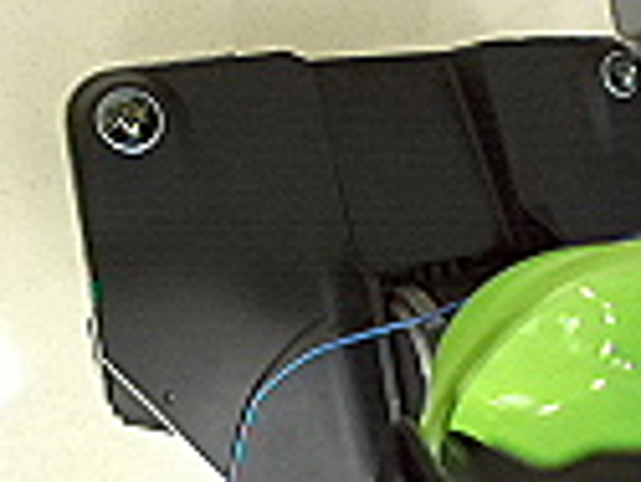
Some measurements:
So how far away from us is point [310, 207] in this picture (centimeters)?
About 42.3 centimetres from the camera.

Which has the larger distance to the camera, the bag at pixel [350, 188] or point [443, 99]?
I can't tell, because I don't see any bag.

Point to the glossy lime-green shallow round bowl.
[607, 351]

